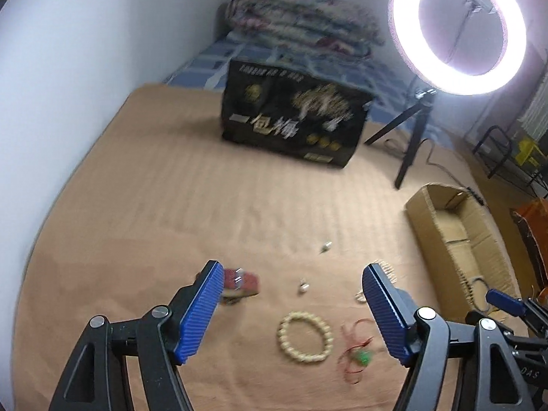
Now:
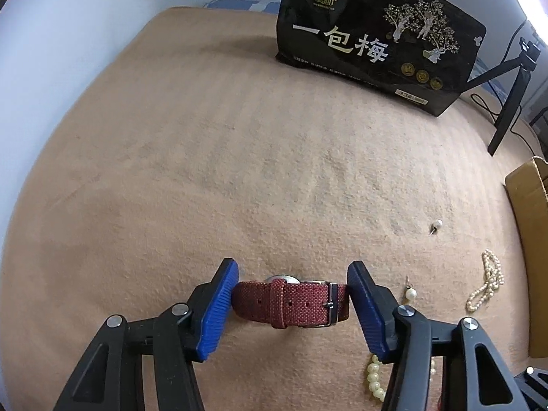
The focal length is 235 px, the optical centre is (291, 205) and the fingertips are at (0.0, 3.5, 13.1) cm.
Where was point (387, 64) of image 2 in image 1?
[296, 137]
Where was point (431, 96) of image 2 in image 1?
[333, 154]
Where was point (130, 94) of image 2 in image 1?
[122, 165]
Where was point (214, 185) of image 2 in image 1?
[182, 229]
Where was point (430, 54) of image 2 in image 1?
[328, 125]
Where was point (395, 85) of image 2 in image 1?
[305, 150]
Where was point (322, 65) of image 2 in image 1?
[252, 142]
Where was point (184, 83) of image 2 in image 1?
[159, 159]
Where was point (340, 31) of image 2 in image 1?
[263, 116]
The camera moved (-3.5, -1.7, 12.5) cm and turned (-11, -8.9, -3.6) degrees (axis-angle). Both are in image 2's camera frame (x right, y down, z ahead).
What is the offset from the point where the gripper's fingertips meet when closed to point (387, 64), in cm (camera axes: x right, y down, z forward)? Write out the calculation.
In image 1: (296, 137)
Lens distortion: too large to triangulate
Depth by eye ~ 21.8 cm
Right of the camera ~ 11.1 cm
Down from the camera ~ -16.3 cm
Offset = (right, down, depth) - fingertips = (11.1, -16.3, 21.8) - (0.0, 3.5, 13.1) = (11.1, -19.8, 8.7) cm
Between the fingers? no
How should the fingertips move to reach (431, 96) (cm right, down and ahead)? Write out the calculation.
In image 1: (333, 154)
Lens distortion: too large to triangulate
Depth by eye ~ 23.0 cm
Right of the camera ~ 17.4 cm
Down from the camera ~ -13.5 cm
Offset = (right, down, depth) - fingertips = (17.4, -13.5, 23.0) - (0.0, 3.5, 13.1) = (17.4, -17.0, 9.9) cm
Between the fingers? no
